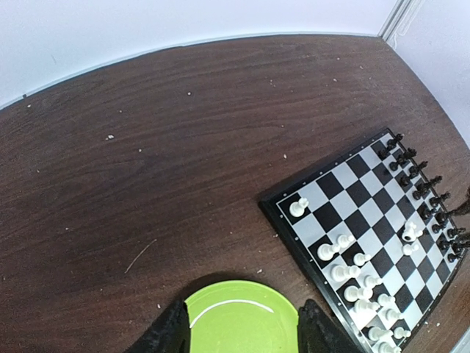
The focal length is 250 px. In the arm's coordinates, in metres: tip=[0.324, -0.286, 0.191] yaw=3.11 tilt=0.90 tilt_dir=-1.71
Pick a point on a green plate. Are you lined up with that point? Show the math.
Green plate: pixel (237, 316)
Where the gripper would land if it went straight down: (221, 304)
Gap right in the image ≈ 0.017 m
Gap up in the image ≈ -0.013 m
Image right, in the arm's axes = (cos(yaw), sin(yaw)) = (cos(3.11), sin(3.11)) = (-1.000, 0.032)
Image up, in the arm's axes = (-sin(yaw), cos(yaw)) = (-0.032, -1.000)
Move = gap right · image right + gap up · image up = 0.017 · (-1.000, 0.032) + (-0.013) · (-0.032, -1.000) = (-0.017, 0.014) m
New position = tip + move = (0.324, -0.286) + (-0.017, 0.014) = (0.307, -0.272) m
Distance to move = √((-0.017)² + 0.014²) = 0.022 m
Lined up (within 0.02 m)? 0.022 ≥ 0.02, so no
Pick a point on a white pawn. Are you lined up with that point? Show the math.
White pawn: pixel (297, 207)
Where the gripper would land if it went straight down: (221, 304)
Gap right in the image ≈ 0.083 m
Gap up in the image ≈ 0.108 m
Image right, in the arm's axes = (cos(yaw), sin(yaw)) = (cos(3.11), sin(3.11)) = (-1.000, 0.032)
Image up, in the arm's axes = (-sin(yaw), cos(yaw)) = (-0.032, -1.000)
Move = gap right · image right + gap up · image up = 0.083 · (-1.000, 0.032) + 0.108 · (-0.032, -1.000) = (-0.086, -0.105) m
New position = tip + move = (0.324, -0.286) + (-0.086, -0.105) = (0.238, -0.391) m
Distance to move = √((-0.086)² + (-0.105)²) = 0.136 m
Lined up (within 0.02 m)? 0.136 ≥ 0.02, so no
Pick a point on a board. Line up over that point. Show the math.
Board: pixel (356, 198)
Where the gripper would land if it went straight down: (221, 304)
Gap right in the image ≈ 0.175 m
Gap up in the image ≈ 0.130 m
Image right, in the arm's axes = (cos(yaw), sin(yaw)) = (cos(3.11), sin(3.11)) = (-1.000, 0.032)
Image up, in the arm's axes = (-sin(yaw), cos(yaw)) = (-0.032, -1.000)
Move = gap right · image right + gap up · image up = 0.175 · (-1.000, 0.032) + 0.130 · (-0.032, -1.000) = (-0.179, -0.124) m
New position = tip + move = (0.324, -0.286) + (-0.179, -0.124) = (0.145, -0.410) m
Distance to move = √((-0.179)² + (-0.124)²) = 0.218 m
Lined up before moving (within 0.02 m)? 0.218 ≥ 0.02, so no
